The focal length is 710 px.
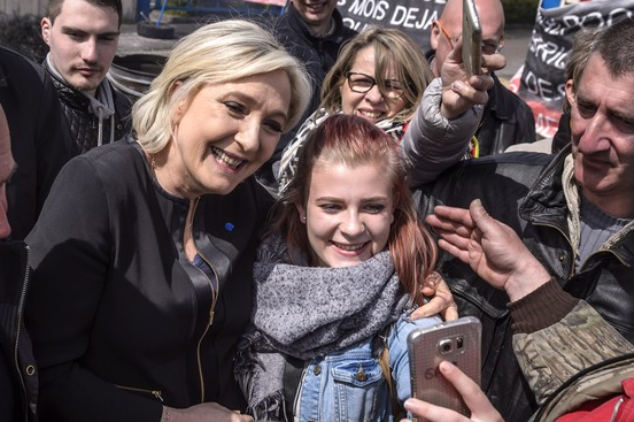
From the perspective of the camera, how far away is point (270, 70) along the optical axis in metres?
1.89

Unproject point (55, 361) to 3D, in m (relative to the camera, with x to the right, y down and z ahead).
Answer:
(-0.68, 0.39, 1.78)

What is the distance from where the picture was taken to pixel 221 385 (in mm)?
2070

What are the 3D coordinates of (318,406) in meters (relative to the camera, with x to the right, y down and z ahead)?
(0.00, 0.54, 1.99)

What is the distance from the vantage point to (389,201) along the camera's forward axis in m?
2.15

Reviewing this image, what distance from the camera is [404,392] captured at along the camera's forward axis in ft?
6.38

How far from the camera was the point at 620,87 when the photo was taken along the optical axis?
2.00 m

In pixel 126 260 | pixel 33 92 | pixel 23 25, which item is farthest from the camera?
pixel 23 25

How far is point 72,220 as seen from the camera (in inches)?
68.1

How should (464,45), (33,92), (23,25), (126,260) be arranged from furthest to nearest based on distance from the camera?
(23,25) → (33,92) → (464,45) → (126,260)

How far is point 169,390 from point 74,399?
265 mm

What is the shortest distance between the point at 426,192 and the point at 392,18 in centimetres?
552

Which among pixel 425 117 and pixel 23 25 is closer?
pixel 425 117

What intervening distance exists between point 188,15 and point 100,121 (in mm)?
9819

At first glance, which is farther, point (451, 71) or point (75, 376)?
point (451, 71)

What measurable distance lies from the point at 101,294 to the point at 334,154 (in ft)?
2.58

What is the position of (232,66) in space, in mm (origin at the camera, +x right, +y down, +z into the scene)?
(-223, -381, 1850)

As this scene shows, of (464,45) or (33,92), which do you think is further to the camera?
(33,92)

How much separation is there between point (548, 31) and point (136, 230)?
5571mm

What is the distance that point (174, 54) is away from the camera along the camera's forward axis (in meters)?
1.99

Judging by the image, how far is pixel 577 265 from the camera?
6.88 feet

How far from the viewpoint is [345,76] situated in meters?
3.36

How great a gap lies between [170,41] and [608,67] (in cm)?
1038
